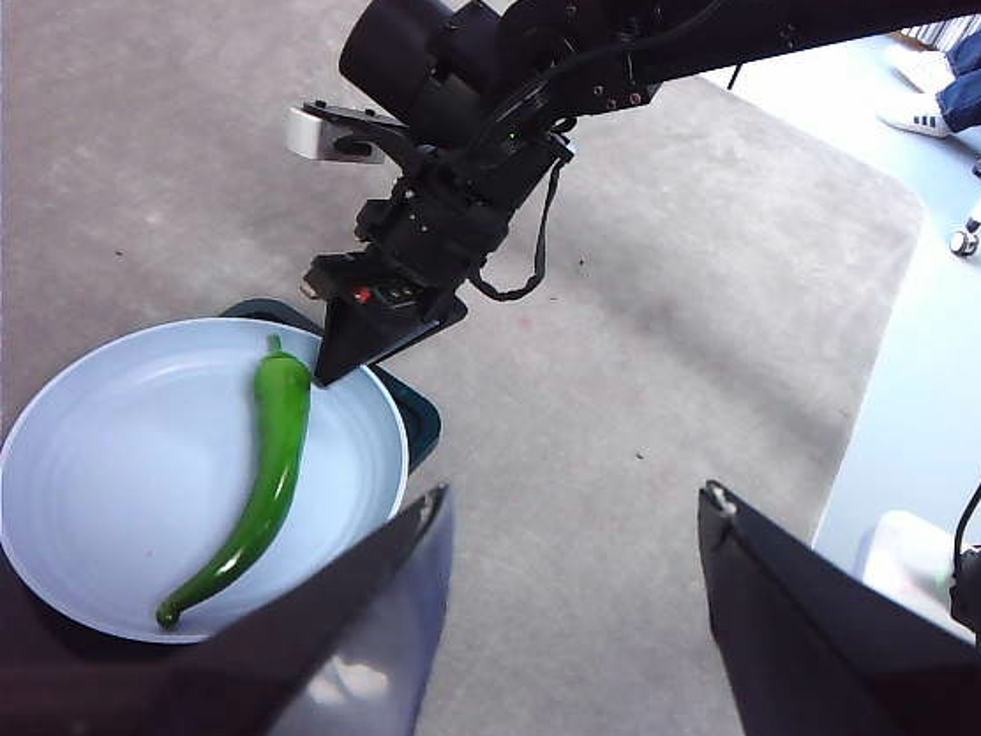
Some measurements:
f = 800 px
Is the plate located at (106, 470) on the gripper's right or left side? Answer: left
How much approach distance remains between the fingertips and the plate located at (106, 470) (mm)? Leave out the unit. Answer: 282
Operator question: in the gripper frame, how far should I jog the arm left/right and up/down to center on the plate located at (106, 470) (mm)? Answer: 257 to the left; 144 down
